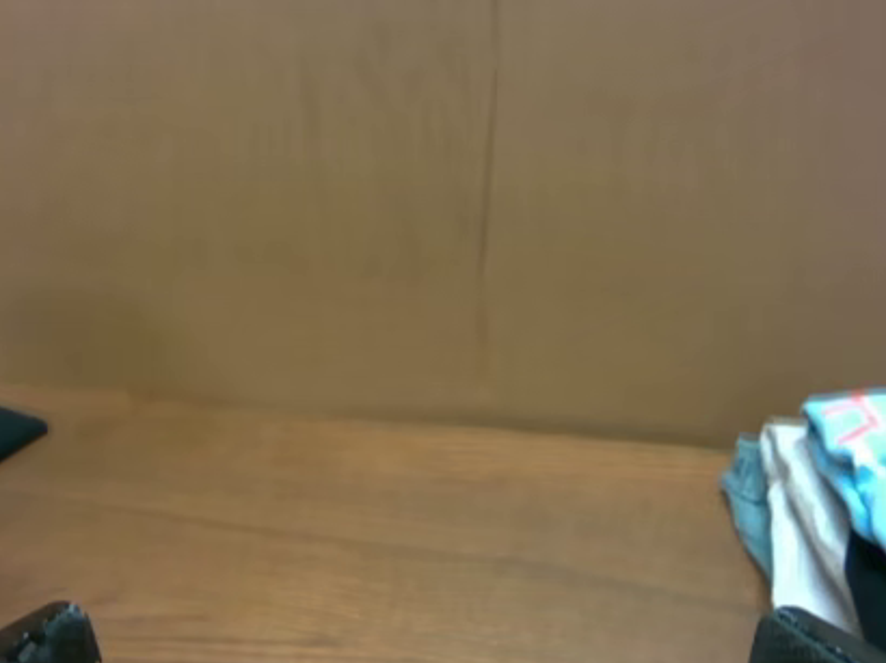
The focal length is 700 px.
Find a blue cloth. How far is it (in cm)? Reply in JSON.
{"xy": [742, 482], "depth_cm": 54.8}
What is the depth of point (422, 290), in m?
0.609
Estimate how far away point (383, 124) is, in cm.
52.0
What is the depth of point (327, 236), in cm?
59.8
